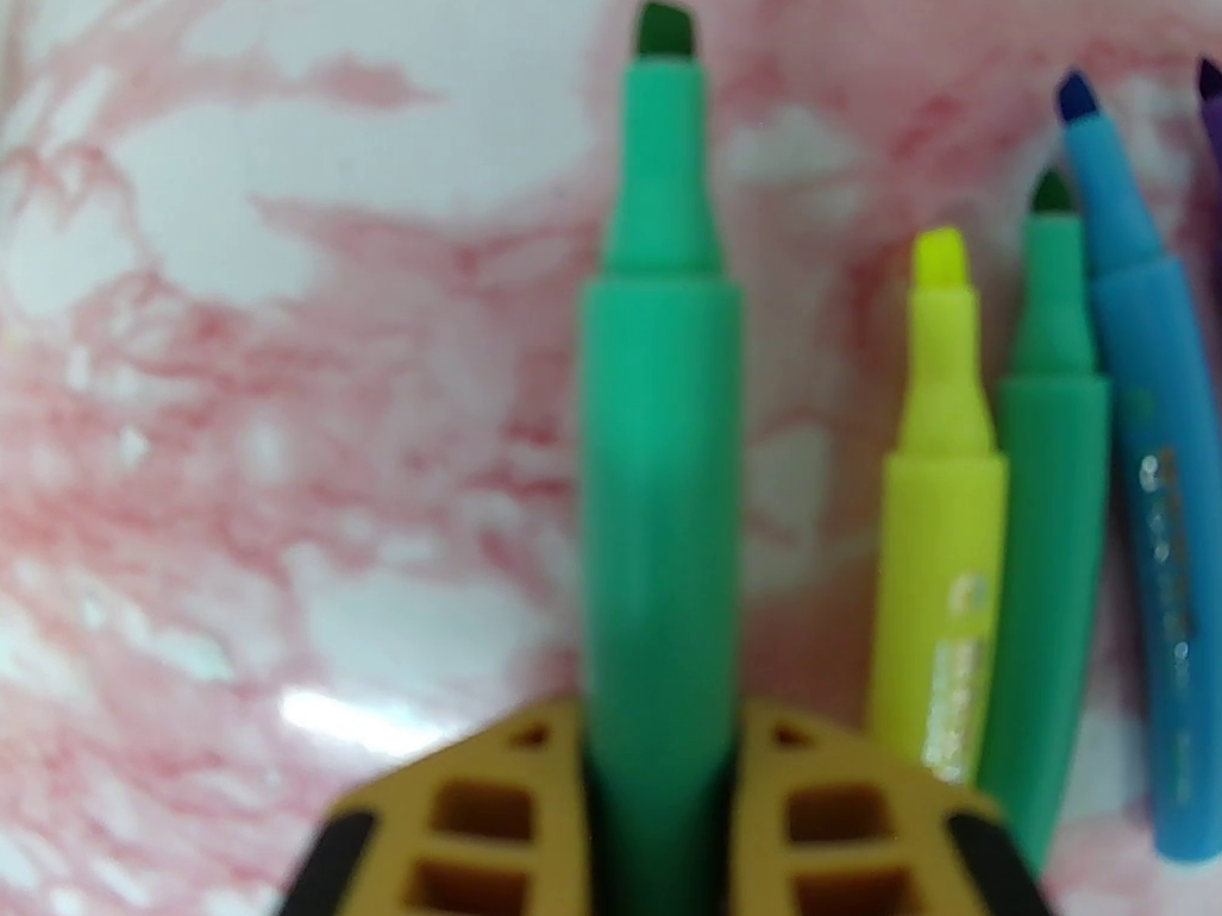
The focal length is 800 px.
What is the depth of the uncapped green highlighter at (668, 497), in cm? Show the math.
True span ≈ 1.4 cm
Opposite edges: (581, 497), (739, 497)
Span in the image = 739 − 581 = 158 px
Depth = focal length × true span / span in the image = 800 × 1.4 / 158 = 7.1 cm
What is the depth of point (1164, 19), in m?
0.094
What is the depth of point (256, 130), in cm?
10.6
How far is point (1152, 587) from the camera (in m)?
0.085
